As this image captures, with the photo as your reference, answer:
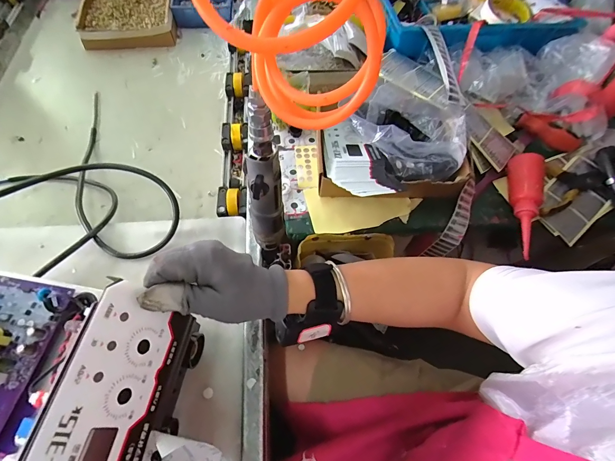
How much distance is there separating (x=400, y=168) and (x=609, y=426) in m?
0.353

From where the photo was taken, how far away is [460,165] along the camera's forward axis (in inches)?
17.86

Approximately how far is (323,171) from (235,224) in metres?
0.152

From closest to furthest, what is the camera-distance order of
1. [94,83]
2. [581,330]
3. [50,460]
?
1. [50,460]
2. [581,330]
3. [94,83]

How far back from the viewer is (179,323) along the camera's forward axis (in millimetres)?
273

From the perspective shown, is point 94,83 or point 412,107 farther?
point 94,83

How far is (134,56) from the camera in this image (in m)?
0.765

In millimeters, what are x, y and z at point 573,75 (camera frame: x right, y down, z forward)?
(431, -251, 512)

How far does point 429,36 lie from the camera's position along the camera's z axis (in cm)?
52.5

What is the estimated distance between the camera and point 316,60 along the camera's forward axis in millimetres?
558

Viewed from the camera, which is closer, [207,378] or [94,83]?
[207,378]

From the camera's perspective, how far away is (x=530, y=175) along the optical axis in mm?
471

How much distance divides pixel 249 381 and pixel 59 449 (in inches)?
7.96

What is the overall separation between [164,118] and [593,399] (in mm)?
755

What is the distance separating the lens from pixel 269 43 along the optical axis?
168 mm

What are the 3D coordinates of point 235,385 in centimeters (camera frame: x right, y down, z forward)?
(-8.5, 18.3, 37.5)

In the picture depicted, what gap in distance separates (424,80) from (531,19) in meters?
0.262

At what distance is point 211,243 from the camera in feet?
0.867

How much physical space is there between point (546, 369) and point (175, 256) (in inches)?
11.48

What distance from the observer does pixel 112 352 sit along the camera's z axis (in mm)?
223

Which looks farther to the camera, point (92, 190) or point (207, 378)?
point (92, 190)

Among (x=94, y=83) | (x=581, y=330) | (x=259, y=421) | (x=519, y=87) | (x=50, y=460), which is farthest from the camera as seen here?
(x=94, y=83)

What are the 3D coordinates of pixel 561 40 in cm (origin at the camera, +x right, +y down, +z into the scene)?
(43.4, -32.3, 54.0)
